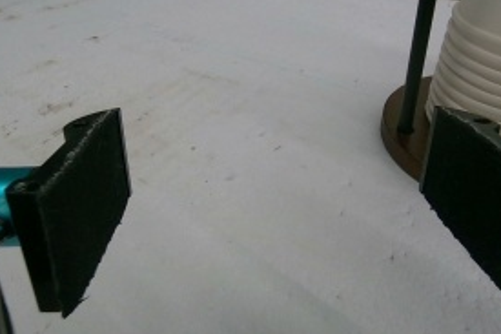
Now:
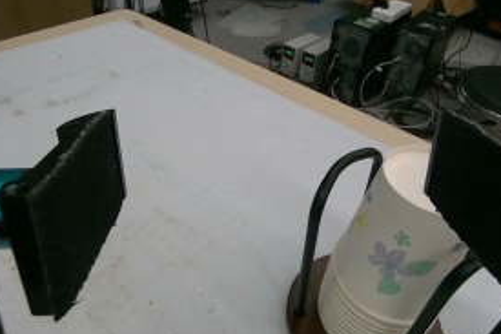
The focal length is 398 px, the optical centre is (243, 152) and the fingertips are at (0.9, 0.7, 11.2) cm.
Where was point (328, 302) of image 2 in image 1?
[456, 85]
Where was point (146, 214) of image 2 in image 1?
[173, 75]
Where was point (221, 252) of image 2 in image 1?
[277, 97]
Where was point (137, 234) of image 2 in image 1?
[165, 91]
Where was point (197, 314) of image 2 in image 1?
[260, 153]
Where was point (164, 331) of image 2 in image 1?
[218, 172]
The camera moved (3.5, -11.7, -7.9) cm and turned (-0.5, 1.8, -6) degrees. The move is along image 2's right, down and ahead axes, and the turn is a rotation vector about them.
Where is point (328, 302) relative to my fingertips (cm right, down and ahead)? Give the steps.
In image 1: (456, 85)
Lens distortion: small
Corrected for the turn = (456, 85) rotated by (0.5, -1.8, 6) degrees = (446, 104)
Disparity in y = 104 − 302 = -198 px
Pixels from centre = 104 − 152 = -48 px
Depth = (focal length × move down − pixels from centre × move ahead) / disparity = (398 × (-11.7) − (-48) × (-7.9)) / (-198) = (-4656.6 − 379.2) / (-198) = -5035.8 / (-198) = 25.4 cm
Right of the camera = (x − centre x) × depth / focal length = (328 − 243) × 25.4 / 398 = 5.4 cm
Down from the camera = (y − centre y) × depth / focal length = (302 − 152) × 25.4 / 398 = 9.6 cm
Offset = (right, down, depth) − fingertips = (5.4, 9.6, 25.4) − (0.9, 0.7, 11.2) = (4.5, 8.9, 14.2) cm
Between the fingers? no
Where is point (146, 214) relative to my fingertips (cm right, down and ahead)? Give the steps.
In image 1: (173, 75)
Lens distortion: small
Corrected for the turn = (173, 75) rotated by (0.5, -1.8, 6) degrees = (169, 63)
Disparity in y = 63 − 214 = -151 px
Pixels from centre = 63 − 152 = -89 px
Depth = (focal length × move down − pixels from centre × move ahead) / disparity = (398 × (-11.7) − (-89) × (-7.9)) / (-151) = (-4656.6 − 703.1) / (-151) = -5359.7 / (-151) = 35.5 cm
Right of the camera = (x − centre x) × depth / focal length = (146 − 243) × 35.5 / 398 = -8.7 cm
Down from the camera = (y − centre y) × depth / focal length = (214 − 152) × 35.5 / 398 = 5.5 cm
Offset = (right, down, depth) − fingertips = (-8.7, 5.5, 35.5) − (0.9, 0.7, 11.2) = (-9.6, 4.8, 24.3) cm
Between the fingers? no
